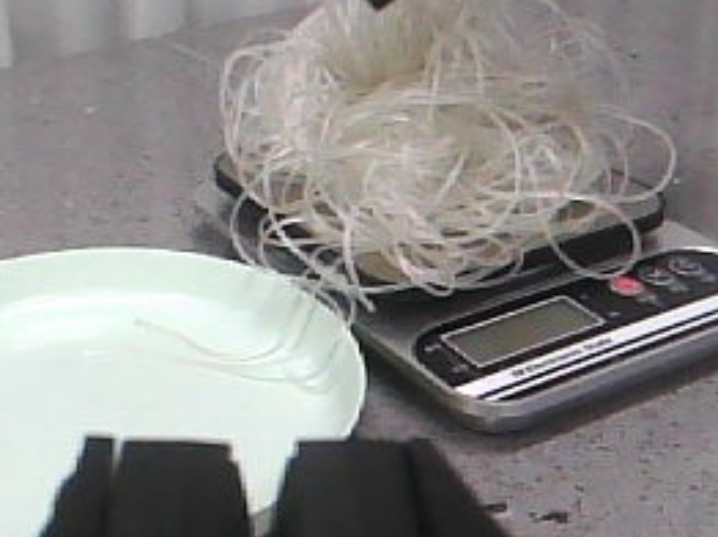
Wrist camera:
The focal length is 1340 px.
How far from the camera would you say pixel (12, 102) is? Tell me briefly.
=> The camera sees pixel (12, 102) at a depth of 718 mm.
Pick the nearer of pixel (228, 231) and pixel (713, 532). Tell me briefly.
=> Depth-wise, of pixel (228, 231) and pixel (713, 532), the nearer is pixel (713, 532).
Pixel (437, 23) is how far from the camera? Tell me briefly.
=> From where the picture was taken, pixel (437, 23) is about 489 mm away.
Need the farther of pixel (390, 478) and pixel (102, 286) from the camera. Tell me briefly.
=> Out of pixel (390, 478) and pixel (102, 286), the one further from the camera is pixel (102, 286).
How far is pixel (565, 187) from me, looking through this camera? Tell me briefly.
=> From the viewpoint of this photo, pixel (565, 187) is 484 mm away.
